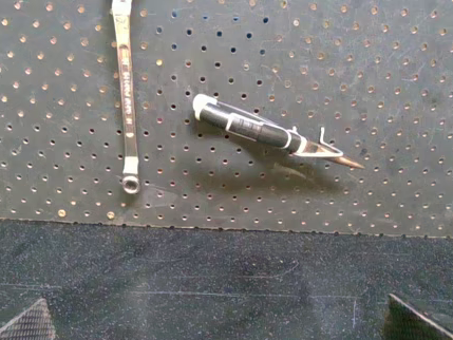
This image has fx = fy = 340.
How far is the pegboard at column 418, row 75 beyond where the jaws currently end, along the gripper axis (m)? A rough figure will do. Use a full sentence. Only counting the approach direction, the pegboard is forward of the fingertip plane by 0.26 meters.
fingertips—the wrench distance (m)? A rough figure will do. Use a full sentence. The wrench sits 0.28 meters from the gripper's fingertips.
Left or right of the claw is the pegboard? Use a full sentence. Measured against the claw, the pegboard lies right.
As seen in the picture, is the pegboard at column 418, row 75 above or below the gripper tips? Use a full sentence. The pegboard at column 418, row 75 appears above the gripper tips in the picture.
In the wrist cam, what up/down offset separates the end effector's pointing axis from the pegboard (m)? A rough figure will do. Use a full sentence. The vertical component of the pegboard's offset from the gripper axis, in the wrist image, is 0.03 meters up.
